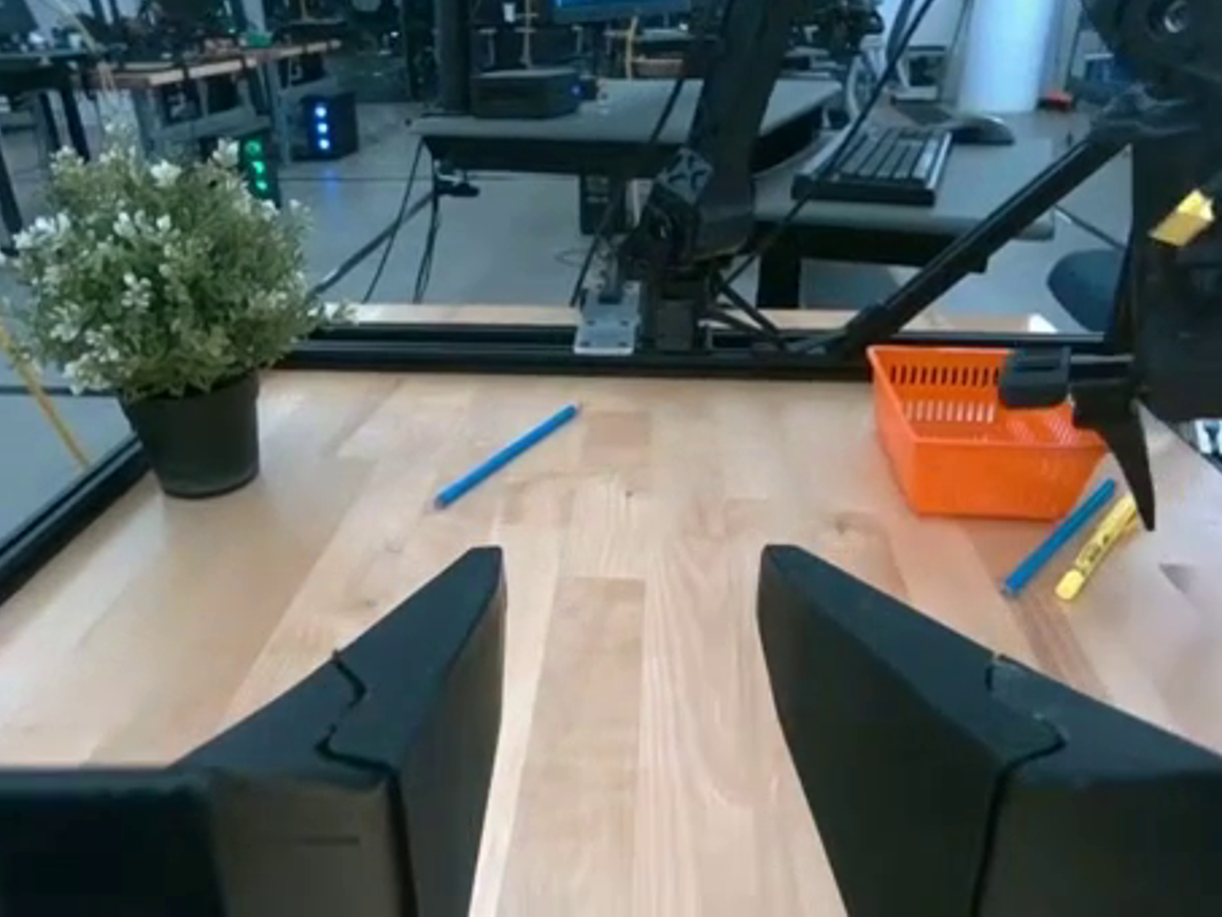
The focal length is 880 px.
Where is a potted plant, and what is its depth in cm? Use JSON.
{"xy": [165, 306], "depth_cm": 47.1}
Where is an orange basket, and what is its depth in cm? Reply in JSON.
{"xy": [988, 459], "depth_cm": 49.9}
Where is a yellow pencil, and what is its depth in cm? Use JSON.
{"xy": [1120, 521], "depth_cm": 50.4}
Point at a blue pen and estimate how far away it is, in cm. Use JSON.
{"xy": [543, 430], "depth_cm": 64.0}
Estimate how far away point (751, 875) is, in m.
0.317
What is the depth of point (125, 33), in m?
3.920
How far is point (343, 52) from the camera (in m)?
4.947
